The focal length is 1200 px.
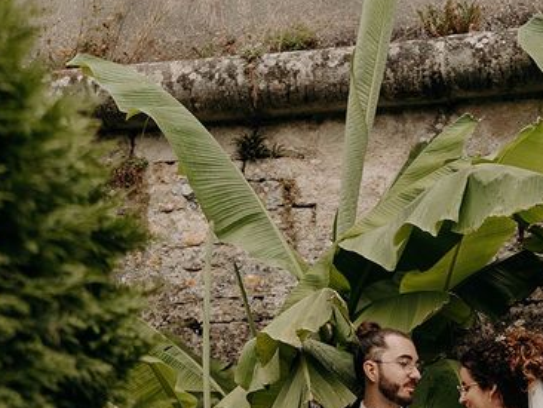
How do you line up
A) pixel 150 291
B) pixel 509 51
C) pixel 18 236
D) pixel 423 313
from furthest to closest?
pixel 509 51, pixel 423 313, pixel 150 291, pixel 18 236

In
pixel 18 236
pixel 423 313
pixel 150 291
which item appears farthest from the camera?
pixel 423 313

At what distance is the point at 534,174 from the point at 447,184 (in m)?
0.34

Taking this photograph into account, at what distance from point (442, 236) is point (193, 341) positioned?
1.78 metres

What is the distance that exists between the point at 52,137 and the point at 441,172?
2.85m

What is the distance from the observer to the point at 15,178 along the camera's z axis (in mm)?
2472

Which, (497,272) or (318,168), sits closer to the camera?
(497,272)

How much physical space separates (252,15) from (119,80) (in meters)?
1.73

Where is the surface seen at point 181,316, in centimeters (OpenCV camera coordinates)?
(-47, 59, 636)

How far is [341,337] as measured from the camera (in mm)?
4896

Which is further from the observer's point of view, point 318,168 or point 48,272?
point 318,168

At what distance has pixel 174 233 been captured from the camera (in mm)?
6487

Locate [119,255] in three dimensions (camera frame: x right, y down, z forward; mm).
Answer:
(-360, 124, 2873)

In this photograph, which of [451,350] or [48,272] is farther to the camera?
[451,350]

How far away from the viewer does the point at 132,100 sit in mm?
5305

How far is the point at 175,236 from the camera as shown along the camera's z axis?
6.47 m

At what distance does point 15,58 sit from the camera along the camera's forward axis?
2.52 m

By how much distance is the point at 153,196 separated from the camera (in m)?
6.58

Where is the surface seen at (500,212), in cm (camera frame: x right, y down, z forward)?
(87, 3, 453)

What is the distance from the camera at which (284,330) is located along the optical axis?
447cm

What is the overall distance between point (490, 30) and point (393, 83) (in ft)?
2.21

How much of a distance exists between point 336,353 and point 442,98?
80.1 inches

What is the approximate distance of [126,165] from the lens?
6.68m
